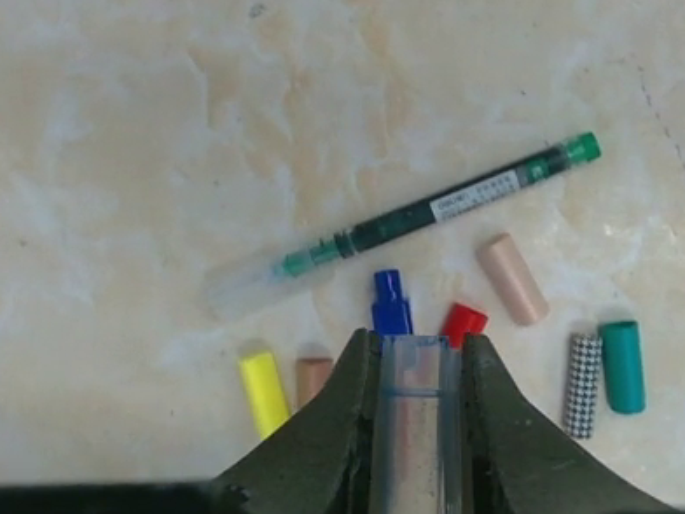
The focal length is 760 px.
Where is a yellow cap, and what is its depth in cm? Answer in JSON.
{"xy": [257, 368], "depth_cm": 25.7}
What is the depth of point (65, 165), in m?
0.261
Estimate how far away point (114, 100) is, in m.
0.258
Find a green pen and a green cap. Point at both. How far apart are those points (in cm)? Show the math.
Green pen: pixel (247, 285), depth ≈ 26.3 cm
Green cap: pixel (617, 333), depth ≈ 25.2 cm
Gap in the image plane ≈ 12.7 cm
Depth gap = 26.3 − 25.2 = 1.1 cm
Total distance = √(gap in the image plane² + depth gap²) = √(12.7² + 1.1²) = 12.7 cm
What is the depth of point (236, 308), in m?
0.264
